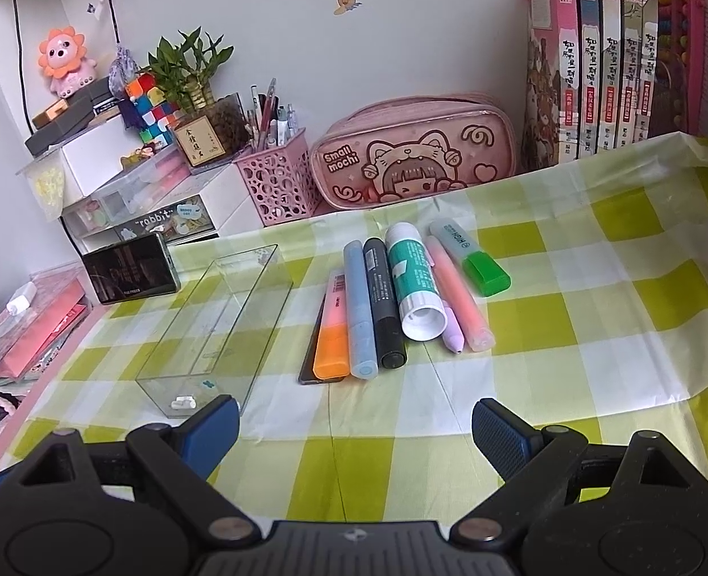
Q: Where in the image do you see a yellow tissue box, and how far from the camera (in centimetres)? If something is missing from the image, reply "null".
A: null
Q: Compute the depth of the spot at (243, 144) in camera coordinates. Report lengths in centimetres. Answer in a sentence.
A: It's 51.7 centimeters away.
